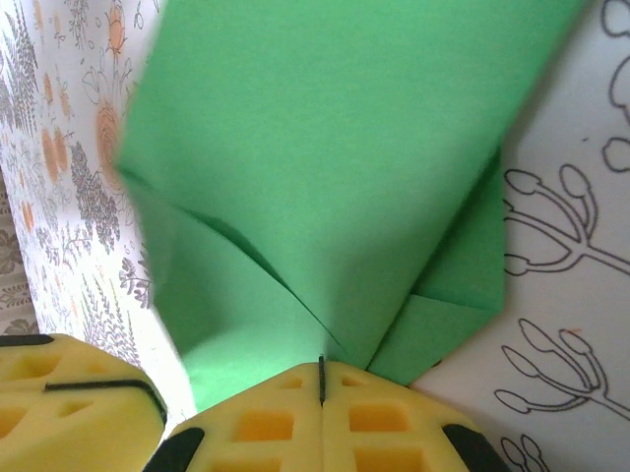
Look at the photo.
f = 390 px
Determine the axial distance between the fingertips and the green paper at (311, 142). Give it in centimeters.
1.0 centimeters.
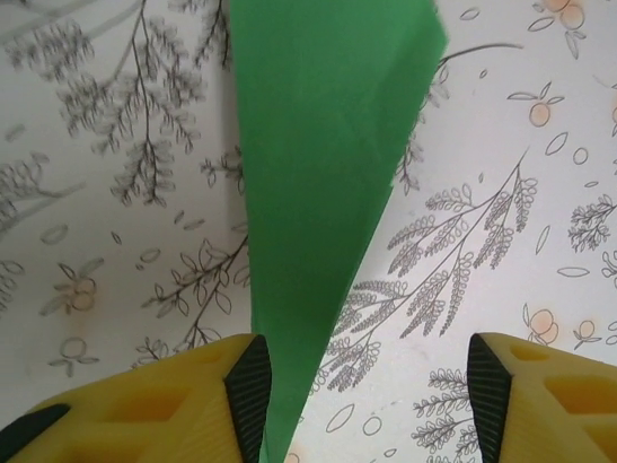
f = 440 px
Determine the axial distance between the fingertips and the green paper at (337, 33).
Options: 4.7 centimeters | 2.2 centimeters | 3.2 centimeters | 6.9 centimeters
6.9 centimeters
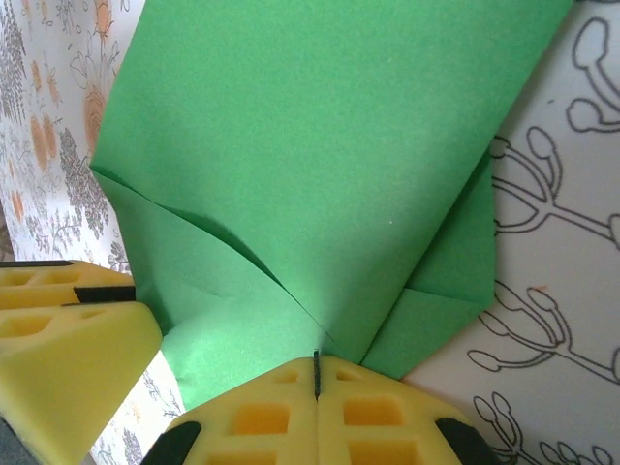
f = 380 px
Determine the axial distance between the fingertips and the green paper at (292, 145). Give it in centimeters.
1.0 centimeters.
